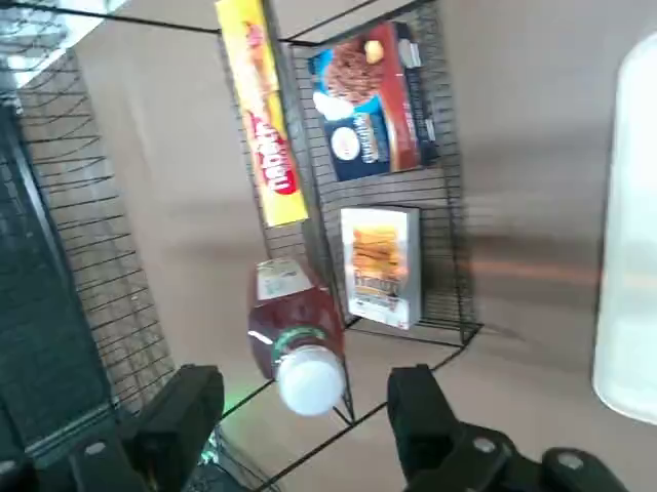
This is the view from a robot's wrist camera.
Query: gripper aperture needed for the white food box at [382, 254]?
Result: Around 10.4 centimetres, I'd say.
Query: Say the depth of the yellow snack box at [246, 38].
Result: Roughly 33.3 centimetres from the viewpoint.
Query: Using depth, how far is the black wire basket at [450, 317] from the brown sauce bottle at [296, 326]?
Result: Around 30.9 centimetres.
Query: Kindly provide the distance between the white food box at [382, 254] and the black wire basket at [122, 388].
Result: Roughly 141.0 centimetres.
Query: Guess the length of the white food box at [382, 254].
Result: Approximately 15.9 centimetres.
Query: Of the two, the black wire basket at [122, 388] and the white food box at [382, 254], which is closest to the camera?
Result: Pretty sure it's the white food box.
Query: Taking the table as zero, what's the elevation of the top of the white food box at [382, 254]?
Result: It reaches 5.2 centimetres.
